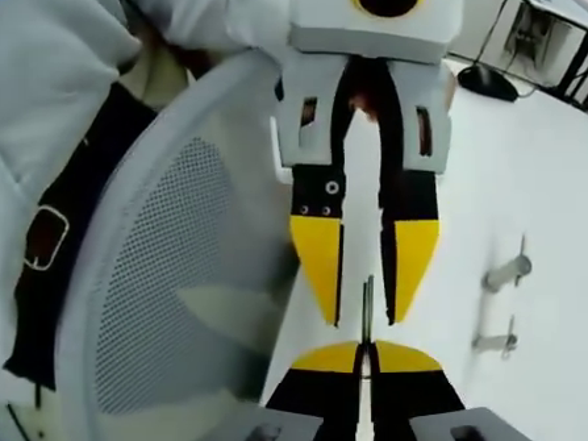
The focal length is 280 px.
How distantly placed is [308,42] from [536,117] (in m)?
0.435

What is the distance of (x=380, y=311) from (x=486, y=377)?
12.8cm

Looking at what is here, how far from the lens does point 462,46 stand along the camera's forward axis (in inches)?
54.26

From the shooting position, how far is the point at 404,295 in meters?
0.107

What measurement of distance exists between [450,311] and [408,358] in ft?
0.581

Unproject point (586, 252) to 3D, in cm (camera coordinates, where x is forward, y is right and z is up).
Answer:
(20.2, 35.9, -4.3)

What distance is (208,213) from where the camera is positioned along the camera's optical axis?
24.3cm

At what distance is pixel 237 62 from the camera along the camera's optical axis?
0.699ft

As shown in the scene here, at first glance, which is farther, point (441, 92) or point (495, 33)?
point (495, 33)

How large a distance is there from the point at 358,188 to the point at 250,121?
136 mm

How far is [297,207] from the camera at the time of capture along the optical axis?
0.115 m

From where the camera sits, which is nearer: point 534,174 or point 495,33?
point 534,174

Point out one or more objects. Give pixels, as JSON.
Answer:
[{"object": "cotter pin", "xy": [367, 307]}]

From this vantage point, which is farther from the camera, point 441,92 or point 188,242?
point 188,242

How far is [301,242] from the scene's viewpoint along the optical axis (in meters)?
0.115

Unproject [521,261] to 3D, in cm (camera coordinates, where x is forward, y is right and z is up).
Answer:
(16.9, 18.1, -3.5)

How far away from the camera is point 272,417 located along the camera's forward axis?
0.055 m

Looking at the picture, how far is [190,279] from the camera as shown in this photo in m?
0.232
